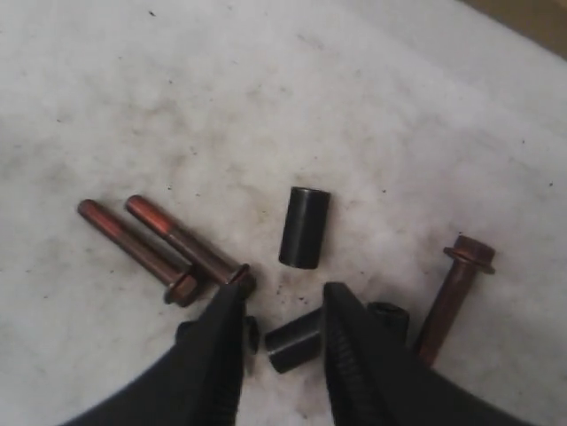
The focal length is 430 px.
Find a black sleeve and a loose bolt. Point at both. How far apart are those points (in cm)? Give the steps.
Black sleeve: pixel (297, 341), depth ≈ 18.1 cm
Loose bolt: pixel (452, 294), depth ≈ 17.5 cm
Gap across the image ≈ 6.6 cm
Depth gap = 18.1 − 17.5 = 0.6 cm
Distance = √(gap across the image² + depth gap²) = √(6.6² + 0.6²) = 6.6 cm
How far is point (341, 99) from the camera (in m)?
0.199
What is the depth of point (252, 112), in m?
0.207
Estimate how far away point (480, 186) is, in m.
0.186
